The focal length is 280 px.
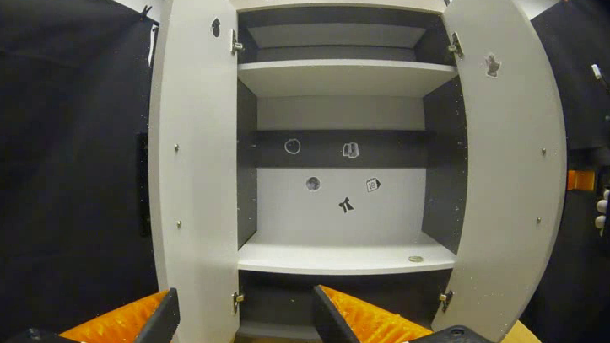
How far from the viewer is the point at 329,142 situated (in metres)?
0.729

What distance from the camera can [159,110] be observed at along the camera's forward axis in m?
0.235

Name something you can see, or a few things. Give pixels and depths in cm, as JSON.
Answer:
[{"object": "white cabinet", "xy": [345, 258], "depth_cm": 54.2}, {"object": "small coin-like disc", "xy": [414, 259], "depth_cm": 50.8}]

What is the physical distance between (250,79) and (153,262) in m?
0.902

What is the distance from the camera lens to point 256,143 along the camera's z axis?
0.721 metres

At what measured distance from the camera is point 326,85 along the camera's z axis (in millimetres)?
630

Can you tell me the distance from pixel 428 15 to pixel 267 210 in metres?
0.704

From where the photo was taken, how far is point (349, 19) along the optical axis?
528mm

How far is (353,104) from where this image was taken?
2.386 feet

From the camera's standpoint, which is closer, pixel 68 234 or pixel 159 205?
pixel 159 205

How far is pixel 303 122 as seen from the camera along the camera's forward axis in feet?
2.402

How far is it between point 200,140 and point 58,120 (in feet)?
2.136

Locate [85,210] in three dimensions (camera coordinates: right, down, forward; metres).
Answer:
(-0.702, 0.149, 0.655)

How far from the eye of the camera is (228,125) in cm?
43.4

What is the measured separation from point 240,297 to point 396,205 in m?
0.488

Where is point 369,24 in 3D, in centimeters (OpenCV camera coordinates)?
(17.4, -39.3, 54.6)

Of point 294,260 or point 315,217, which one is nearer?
point 294,260

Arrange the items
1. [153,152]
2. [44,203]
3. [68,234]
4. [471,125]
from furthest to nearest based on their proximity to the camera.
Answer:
[68,234] > [44,203] > [471,125] > [153,152]
